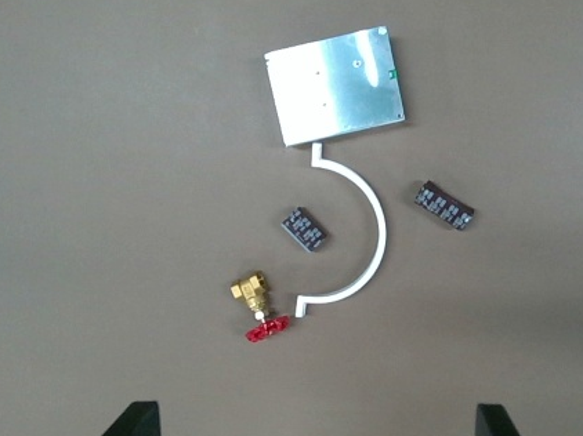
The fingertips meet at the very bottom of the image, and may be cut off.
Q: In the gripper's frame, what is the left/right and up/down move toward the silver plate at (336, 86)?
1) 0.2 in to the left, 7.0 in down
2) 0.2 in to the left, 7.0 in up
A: 2
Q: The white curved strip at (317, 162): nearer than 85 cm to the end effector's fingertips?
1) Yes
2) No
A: 1
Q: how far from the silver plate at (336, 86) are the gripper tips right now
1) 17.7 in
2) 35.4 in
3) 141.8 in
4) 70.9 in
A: 1
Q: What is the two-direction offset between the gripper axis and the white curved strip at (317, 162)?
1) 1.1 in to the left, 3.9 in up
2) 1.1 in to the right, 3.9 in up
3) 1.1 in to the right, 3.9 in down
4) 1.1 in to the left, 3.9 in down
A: 1
